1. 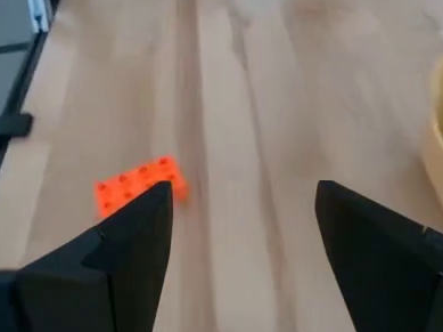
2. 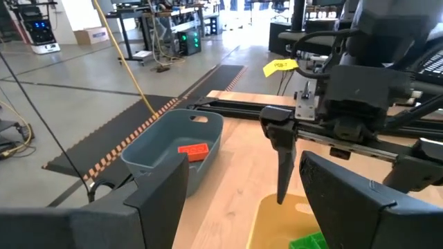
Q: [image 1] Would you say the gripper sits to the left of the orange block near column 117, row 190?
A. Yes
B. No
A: B
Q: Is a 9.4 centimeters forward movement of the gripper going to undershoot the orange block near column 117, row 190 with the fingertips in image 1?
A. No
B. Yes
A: B
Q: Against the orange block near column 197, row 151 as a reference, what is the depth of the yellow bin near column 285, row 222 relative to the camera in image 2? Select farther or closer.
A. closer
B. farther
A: A
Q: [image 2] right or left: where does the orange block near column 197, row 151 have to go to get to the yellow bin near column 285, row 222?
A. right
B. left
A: A
